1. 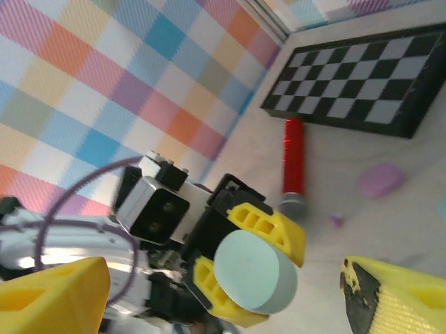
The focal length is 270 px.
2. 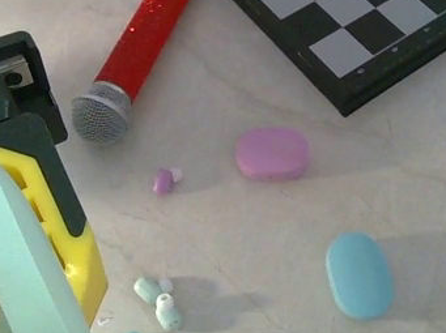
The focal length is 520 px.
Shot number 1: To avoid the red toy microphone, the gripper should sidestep left.
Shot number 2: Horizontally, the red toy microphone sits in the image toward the left.
